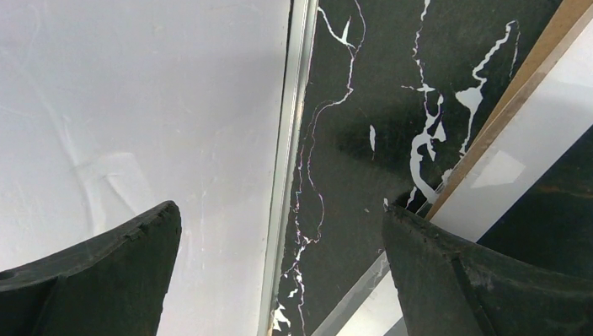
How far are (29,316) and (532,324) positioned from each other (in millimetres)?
86

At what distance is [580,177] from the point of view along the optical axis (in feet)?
0.33

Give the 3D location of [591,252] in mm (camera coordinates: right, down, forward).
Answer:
(86, 25, 107)

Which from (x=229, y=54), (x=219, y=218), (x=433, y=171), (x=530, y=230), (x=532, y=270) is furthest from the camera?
(x=219, y=218)

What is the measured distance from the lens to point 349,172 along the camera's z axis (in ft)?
0.52

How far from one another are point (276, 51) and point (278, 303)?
0.15 meters

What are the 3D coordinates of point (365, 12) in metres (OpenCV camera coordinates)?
(0.025, -0.057, 0.133)

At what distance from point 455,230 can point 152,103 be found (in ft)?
0.45

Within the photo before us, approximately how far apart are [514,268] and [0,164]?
0.532 ft

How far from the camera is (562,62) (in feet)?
0.31

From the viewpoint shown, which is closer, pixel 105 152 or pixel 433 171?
pixel 433 171

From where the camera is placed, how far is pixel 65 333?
0.07 metres

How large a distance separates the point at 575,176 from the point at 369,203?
0.240ft

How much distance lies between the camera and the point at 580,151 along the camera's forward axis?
99 mm

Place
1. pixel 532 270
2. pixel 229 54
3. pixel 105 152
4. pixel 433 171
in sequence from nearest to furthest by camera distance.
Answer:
pixel 532 270, pixel 433 171, pixel 105 152, pixel 229 54

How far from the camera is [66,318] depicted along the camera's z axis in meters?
0.07

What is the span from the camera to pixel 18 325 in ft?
0.19

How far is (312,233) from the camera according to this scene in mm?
186

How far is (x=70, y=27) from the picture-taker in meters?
0.13

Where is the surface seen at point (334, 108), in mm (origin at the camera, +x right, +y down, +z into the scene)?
(16, -25, 155)

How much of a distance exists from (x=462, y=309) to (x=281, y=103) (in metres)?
0.18

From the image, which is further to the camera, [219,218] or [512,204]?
[219,218]

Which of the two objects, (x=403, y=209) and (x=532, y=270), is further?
(x=403, y=209)
